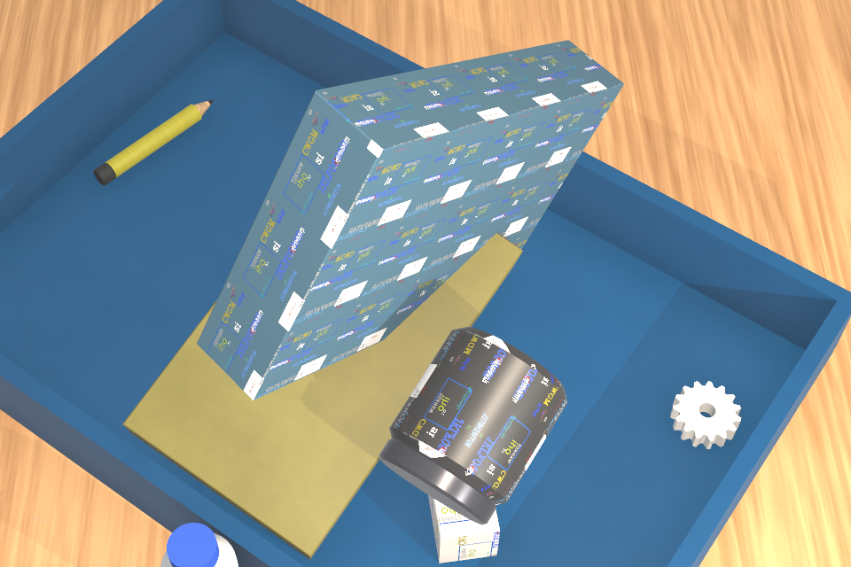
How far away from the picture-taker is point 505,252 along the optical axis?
91.1cm

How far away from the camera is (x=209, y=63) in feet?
3.791

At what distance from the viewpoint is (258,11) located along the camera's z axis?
1.122 m

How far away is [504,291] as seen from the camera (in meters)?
1.022

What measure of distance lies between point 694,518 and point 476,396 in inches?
8.31

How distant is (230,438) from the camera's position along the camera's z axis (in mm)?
863

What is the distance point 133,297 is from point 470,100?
36.7 cm

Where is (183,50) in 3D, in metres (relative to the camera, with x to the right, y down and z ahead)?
(-0.208, -0.201, 1.137)

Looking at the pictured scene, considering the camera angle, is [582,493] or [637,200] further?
[637,200]

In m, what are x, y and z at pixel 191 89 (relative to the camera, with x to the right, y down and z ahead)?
(-0.202, -0.168, 1.138)

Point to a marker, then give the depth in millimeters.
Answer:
[151, 143], 1086 millimeters

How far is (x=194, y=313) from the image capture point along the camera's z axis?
1008 millimetres

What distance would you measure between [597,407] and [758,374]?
0.126m

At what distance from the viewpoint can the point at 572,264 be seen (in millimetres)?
1037

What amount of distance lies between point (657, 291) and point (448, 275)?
20.7 centimetres

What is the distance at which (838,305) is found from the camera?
93.1 cm

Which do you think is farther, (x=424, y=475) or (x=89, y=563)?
(x=89, y=563)

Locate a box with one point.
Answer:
(398, 203)
